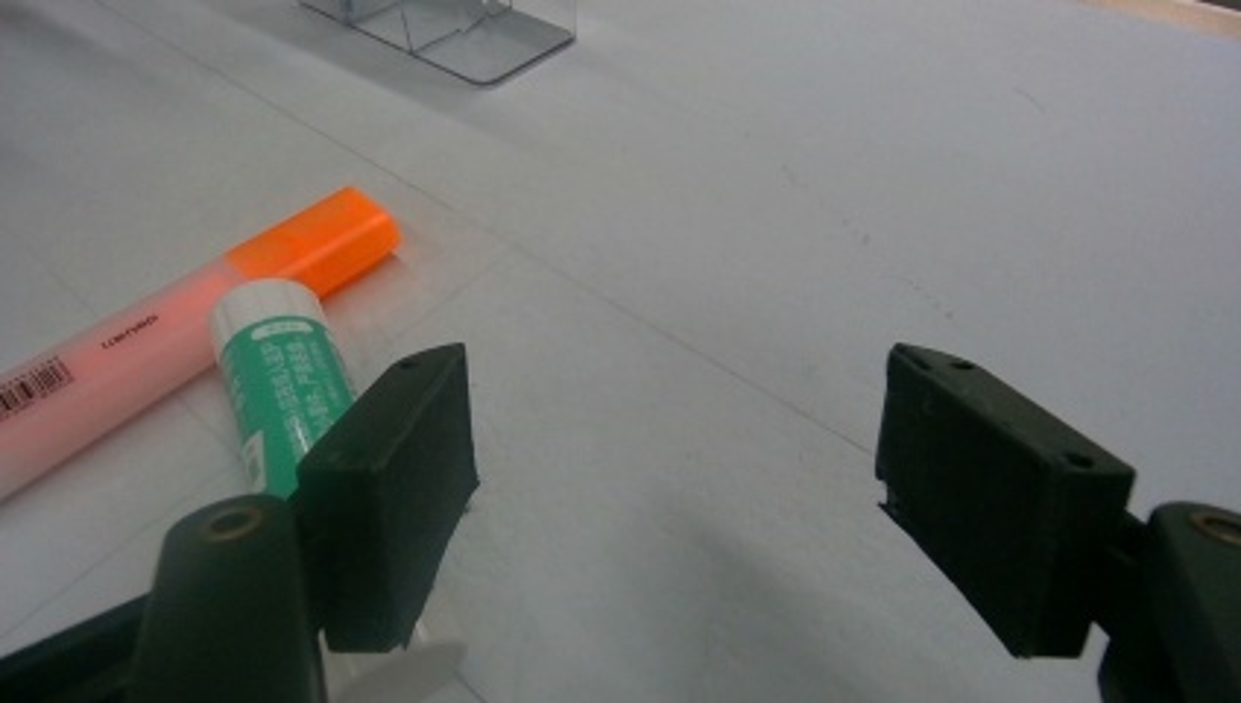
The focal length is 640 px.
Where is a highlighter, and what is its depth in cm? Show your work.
Location: (188, 314)
Edges: (156, 293), (204, 370)
Size in the image = sqrt((204 - 156)^2 + (370 - 293)^2) = 91 px
Actual size ≈ 2.3 cm
Distance from the camera = focal length * actual size / size in the image = 640 * 2.3 / 91 = 16.2 cm
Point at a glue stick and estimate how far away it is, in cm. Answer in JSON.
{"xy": [279, 385], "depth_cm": 12.9}
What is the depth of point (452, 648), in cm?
10.7
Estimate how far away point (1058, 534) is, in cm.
6.5
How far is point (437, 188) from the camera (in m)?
0.209
